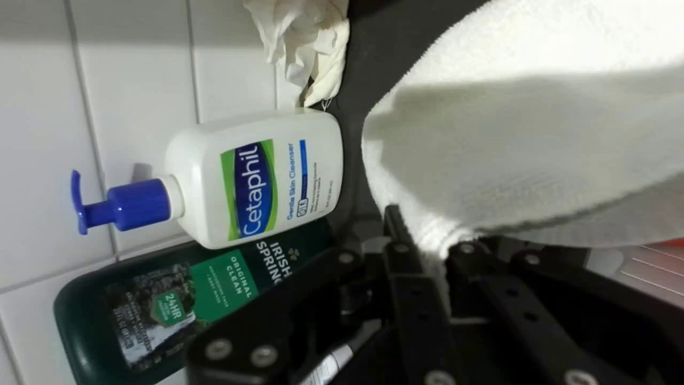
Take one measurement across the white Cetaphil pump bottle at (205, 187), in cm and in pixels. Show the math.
True span ≈ 19.9 cm
Edge pixels: (77, 215), (342, 158)
Span in pixels = √((342 − 77)² + (215 − 158)²) = 271 px
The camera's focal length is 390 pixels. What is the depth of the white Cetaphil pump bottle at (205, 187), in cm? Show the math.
Distance = focal length × true span ÷ span in pixels = 390 × 19.9 ÷ 271 = 28.6 cm
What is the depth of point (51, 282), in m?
0.272
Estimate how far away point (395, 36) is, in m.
0.288
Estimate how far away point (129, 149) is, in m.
0.284
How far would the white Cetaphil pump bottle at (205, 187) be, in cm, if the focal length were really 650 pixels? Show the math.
Distance = focal length × true span ÷ span in pixels = 650 × 19.9 ÷ 271 = 47.7 cm
